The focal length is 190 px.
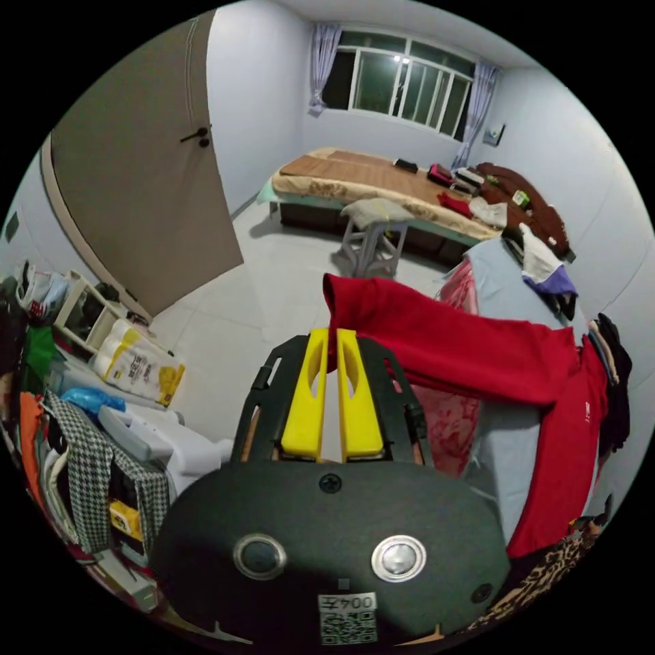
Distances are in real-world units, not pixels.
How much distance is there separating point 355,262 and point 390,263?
298mm

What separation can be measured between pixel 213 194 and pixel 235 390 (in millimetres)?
1294

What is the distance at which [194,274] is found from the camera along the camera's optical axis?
51.50 inches

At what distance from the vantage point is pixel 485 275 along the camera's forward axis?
1.506ft

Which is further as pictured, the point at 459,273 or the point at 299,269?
the point at 299,269

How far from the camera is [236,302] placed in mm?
1374

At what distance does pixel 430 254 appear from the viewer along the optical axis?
5.724 feet

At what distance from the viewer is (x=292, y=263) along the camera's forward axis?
159.2 cm

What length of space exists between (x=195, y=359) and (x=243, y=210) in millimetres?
1982

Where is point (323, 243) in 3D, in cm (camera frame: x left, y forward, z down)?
(8.0, 174.2, -89.7)

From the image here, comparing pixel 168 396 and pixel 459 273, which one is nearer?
pixel 459 273

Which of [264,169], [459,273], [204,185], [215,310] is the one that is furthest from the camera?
[264,169]

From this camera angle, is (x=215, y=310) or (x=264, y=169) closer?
(x=215, y=310)

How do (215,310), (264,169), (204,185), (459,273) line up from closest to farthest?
(459,273)
(204,185)
(215,310)
(264,169)

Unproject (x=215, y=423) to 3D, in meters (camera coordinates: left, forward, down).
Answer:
(0.713, 0.985, 0.537)

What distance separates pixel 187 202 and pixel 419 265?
6.507 feet

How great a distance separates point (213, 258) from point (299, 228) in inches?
37.29

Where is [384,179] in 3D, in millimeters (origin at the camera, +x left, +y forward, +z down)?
(-527, 1493, -1553)

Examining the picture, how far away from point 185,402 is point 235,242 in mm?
1258

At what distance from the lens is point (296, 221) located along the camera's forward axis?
1.794 metres

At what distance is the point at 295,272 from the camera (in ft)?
5.060

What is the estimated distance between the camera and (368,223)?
1.101 meters

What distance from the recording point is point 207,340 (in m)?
1.222
